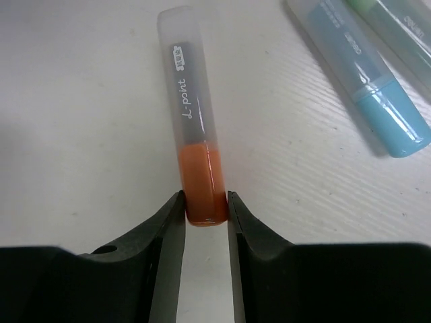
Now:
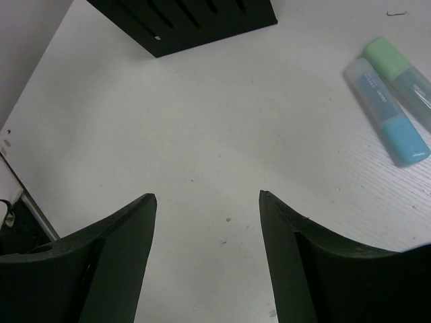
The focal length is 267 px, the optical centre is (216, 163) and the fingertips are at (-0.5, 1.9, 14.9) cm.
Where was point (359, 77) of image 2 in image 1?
[312, 9]
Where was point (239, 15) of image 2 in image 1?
out of view
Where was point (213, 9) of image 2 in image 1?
out of view
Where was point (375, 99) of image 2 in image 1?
[341, 47]
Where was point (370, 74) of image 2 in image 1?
[330, 2]
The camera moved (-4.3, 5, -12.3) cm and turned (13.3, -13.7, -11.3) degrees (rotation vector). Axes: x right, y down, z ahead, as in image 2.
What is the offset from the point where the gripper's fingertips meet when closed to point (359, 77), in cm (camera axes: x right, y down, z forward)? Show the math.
Match in image 1: (312, 9)
Lens distortion: small
With the camera's turn undone = (312, 9) rotated by (-13.3, 13.7, 11.3) degrees = (403, 97)
Shift in x = 403 - 359 = 44 px
Pixels from centre = 403 - 216 = 187 px
Depth = (focal length * move right - pixels from centre * move ahead) / shift = (267 * (-4.3) - 187 * (-12.3)) / 44 = (-1148.1 - (-2300.1)) / 44 = 1152 / 44 = 26.2 cm
Right of the camera ~ 14.2 cm
Down from the camera ~ -8.6 cm
Offset = (right, down, depth) - fingertips = (14.2, -8.6, 26.2) - (-0.5, 1.9, 14.9) = (14.7, -10.5, 11.3) cm
Between the fingers? no
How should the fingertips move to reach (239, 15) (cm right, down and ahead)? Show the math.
Match in image 1: out of view, so can't triangulate
Depth ~ 31.7 cm
Right of the camera = (x - centre x) * depth / focal length = (239 - 216) * 31.7 / 267 = 2.7 cm
Down from the camera = (y - centre y) * depth / focal length = (15 - 163) * 31.7 / 267 = -17.6 cm
Offset = (right, down, depth) - fingertips = (2.7, -17.6, 31.7) - (-0.5, 1.9, 14.9) = (3.2, -19.5, 16.8) cm
Between the fingers? no
